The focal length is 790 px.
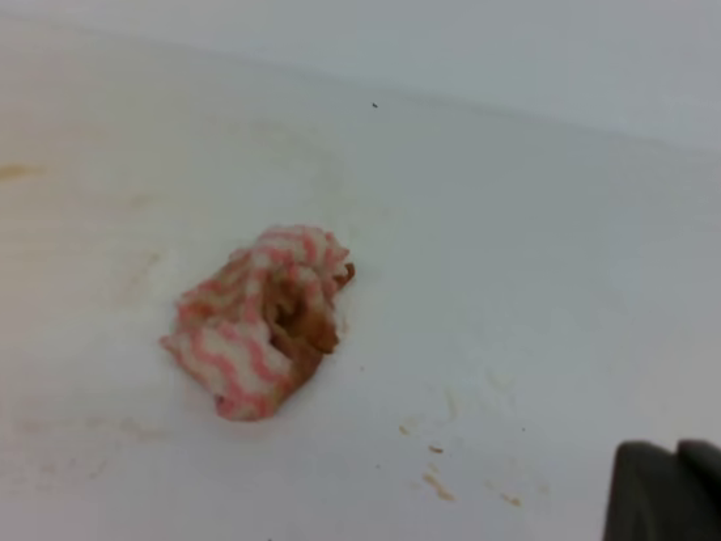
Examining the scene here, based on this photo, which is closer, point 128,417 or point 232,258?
point 128,417

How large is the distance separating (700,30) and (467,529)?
0.411m

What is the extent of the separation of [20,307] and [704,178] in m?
0.452

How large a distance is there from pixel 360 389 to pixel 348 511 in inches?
2.55

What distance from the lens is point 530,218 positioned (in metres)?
0.492

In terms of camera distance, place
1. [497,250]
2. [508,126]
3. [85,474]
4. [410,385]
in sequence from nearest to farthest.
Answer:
1. [85,474]
2. [410,385]
3. [497,250]
4. [508,126]

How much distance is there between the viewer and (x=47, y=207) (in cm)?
42.7

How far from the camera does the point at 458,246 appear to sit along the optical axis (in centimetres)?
45.6

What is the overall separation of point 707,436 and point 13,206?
1.189 ft

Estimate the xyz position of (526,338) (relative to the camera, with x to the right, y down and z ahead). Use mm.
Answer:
(83, 34, 399)

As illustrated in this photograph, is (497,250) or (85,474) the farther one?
(497,250)

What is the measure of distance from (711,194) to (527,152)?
12.5 cm

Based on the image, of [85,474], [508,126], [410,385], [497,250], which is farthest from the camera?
[508,126]

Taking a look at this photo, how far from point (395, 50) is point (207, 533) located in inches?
16.14

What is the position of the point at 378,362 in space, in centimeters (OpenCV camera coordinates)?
(0.9, 4.3, 36.9)

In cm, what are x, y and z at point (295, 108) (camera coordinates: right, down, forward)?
(-4.6, -11.4, 56.3)

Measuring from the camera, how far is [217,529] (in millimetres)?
286

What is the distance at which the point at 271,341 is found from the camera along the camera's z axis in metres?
0.340

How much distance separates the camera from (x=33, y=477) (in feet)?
0.959

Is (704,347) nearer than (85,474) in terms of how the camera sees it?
No

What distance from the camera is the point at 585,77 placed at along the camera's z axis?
1.919 feet

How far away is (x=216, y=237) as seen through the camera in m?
0.429

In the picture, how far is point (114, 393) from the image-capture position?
1.083 feet
